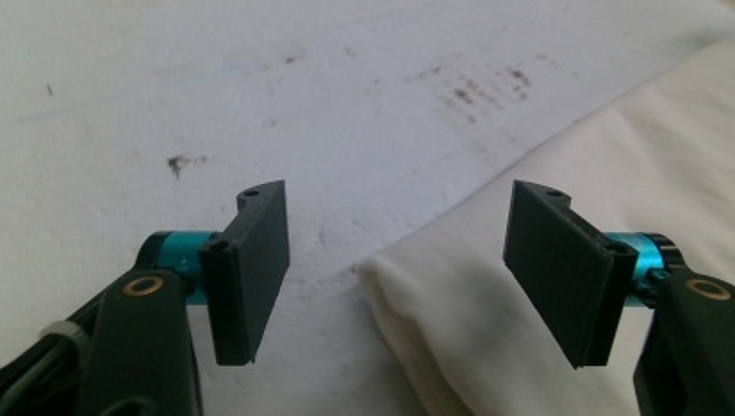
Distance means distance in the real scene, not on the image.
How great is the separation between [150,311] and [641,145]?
0.239m

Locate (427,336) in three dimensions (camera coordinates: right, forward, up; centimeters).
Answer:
(1.9, 12.5, -4.1)

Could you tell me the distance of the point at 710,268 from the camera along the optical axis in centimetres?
16.8

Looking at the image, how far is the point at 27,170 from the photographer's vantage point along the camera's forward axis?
124mm

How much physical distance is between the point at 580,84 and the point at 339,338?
20.6cm

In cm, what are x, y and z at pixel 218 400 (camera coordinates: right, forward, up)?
(-4.0, 10.2, -5.1)

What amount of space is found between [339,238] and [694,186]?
0.189 m

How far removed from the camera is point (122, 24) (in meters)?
0.171

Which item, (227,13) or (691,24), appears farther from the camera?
(691,24)

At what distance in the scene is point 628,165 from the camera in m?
0.196

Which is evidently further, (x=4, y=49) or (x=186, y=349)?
(x=4, y=49)

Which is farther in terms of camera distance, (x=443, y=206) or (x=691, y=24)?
(x=691, y=24)

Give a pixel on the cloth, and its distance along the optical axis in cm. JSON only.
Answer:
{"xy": [482, 304], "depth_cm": 13.5}

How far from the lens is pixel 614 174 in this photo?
18.9 cm

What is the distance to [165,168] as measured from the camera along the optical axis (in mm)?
136

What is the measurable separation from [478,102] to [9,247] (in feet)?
0.633

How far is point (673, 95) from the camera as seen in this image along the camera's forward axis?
0.804 ft

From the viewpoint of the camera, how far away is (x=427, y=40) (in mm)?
218
